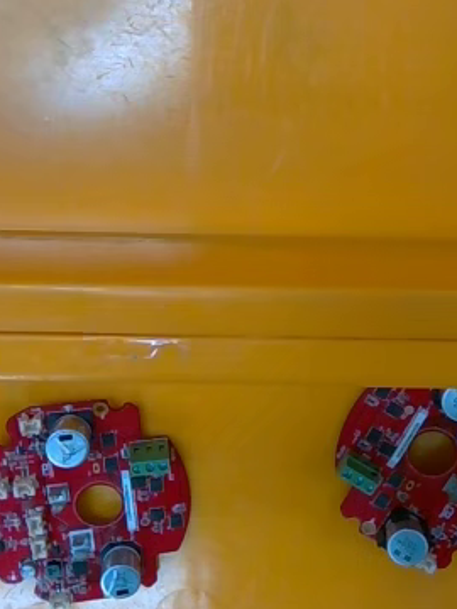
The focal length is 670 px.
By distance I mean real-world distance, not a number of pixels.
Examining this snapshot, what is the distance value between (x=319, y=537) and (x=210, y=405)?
0.076 metres

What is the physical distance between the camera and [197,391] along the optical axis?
268mm

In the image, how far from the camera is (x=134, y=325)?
19.5 centimetres

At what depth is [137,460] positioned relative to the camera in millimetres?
267

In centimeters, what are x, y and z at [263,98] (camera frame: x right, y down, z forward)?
(1.3, -7.3, 24.0)

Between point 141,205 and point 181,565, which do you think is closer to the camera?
point 141,205

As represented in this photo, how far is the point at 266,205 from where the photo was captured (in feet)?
0.815

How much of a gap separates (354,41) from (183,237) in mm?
92

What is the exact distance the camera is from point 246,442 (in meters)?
0.272

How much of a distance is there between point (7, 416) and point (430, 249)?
0.585ft

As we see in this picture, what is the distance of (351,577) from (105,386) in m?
0.136

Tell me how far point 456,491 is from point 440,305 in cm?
10.9

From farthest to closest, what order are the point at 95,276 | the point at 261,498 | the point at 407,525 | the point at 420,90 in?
the point at 261,498, the point at 407,525, the point at 420,90, the point at 95,276

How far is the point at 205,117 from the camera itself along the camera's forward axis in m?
0.242

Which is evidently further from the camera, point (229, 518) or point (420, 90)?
point (229, 518)

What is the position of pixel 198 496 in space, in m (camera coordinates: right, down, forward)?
(-0.012, 0.081, 0.279)

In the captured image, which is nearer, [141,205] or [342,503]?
[141,205]

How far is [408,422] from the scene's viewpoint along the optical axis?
10.31 inches

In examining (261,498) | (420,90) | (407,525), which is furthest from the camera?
(261,498)

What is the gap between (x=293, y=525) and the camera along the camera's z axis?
28.1 cm

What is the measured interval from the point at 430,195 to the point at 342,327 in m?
0.082

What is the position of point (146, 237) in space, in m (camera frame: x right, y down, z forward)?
(-0.031, -0.025, 0.252)

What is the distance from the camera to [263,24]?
0.234 meters
